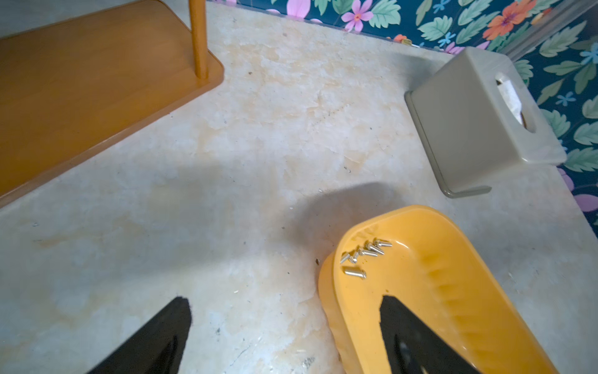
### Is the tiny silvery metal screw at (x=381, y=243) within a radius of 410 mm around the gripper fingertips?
yes

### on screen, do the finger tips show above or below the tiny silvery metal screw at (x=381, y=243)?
below

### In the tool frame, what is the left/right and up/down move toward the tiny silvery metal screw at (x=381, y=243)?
108 mm to the right, 85 mm down

